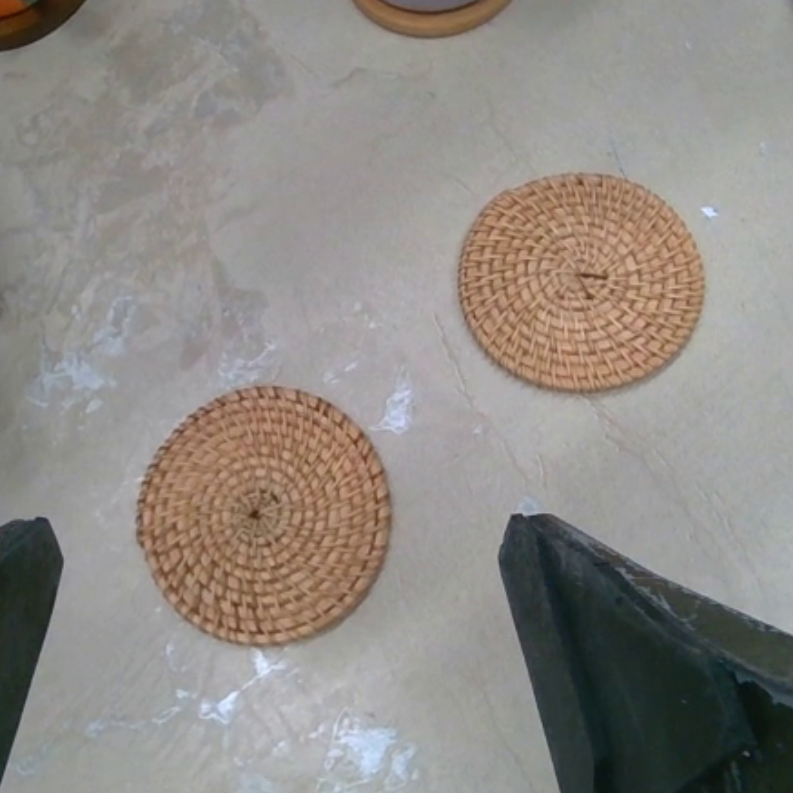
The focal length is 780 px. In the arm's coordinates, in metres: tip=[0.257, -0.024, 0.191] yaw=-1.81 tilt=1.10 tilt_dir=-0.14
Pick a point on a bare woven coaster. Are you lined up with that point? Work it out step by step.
Bare woven coaster: pixel (265, 505)
Spot straight below the gripper: (383, 578)
Offset right in the image ≈ -0.049 m
Offset up in the image ≈ 0.030 m
Image right, in the arm's axes = (cos(yaw), sin(yaw)) = (cos(-1.81), sin(-1.81)) = (-0.237, -0.972)
Image up, in the arm's axes = (-sin(yaw), cos(yaw)) = (0.972, -0.237)
Move = offset right · image right + offset up · image up = -0.049 · (-0.237, -0.972) + 0.030 · (0.972, -0.237) = (0.041, 0.041) m
New position = tip + move = (0.257, -0.024) + (0.041, 0.041) = (0.298, 0.017) m
Distance to move = √(0.041² + 0.041²) = 0.058 m
Lined up (within 0.02 m)? 0.058 ≥ 0.02, so no
